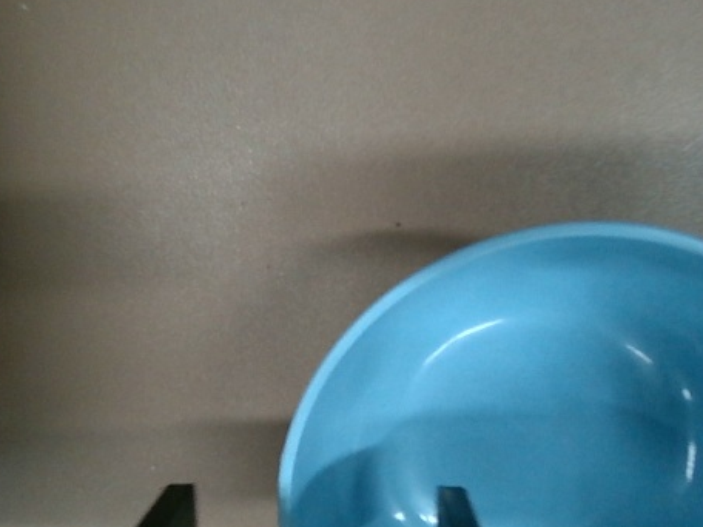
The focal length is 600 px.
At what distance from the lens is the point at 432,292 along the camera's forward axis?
155mm

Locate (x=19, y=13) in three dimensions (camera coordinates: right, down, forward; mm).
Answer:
(-96, -72, 177)

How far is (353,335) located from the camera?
5.54 inches

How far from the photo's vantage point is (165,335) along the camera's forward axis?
0.614 feet

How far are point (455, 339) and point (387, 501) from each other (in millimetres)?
53

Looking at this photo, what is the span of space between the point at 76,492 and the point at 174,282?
0.267ft

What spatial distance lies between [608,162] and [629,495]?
0.100 m

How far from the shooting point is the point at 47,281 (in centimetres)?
18.6

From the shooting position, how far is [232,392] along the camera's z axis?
0.189 m

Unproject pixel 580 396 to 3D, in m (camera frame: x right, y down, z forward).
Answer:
(0.070, 0.041, 0.179)

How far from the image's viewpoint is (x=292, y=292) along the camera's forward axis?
18.4 centimetres

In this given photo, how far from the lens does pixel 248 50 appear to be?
17.6 cm

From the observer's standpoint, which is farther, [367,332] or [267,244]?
[267,244]

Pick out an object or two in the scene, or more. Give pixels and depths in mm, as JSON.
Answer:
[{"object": "blue bowl", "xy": [578, 427], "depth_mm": 179}]

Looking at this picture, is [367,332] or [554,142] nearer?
[367,332]

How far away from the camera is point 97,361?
7.44 inches

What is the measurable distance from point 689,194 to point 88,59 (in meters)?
0.180
